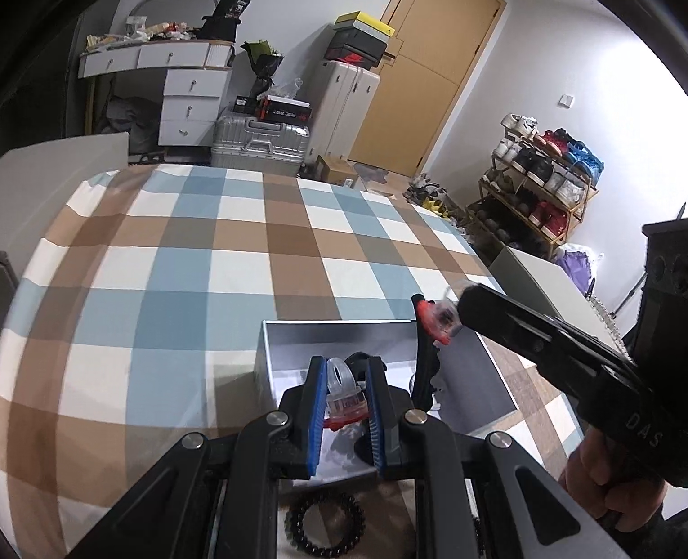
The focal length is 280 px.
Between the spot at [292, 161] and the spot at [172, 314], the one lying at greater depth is the spot at [292, 161].
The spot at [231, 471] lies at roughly 52 millimeters from the camera.
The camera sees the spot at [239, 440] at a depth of 64 millimeters.
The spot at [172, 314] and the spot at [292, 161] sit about 1278 millimeters from each other.
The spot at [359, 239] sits 391 millimeters from the camera.
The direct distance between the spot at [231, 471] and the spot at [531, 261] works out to 659 millimeters.
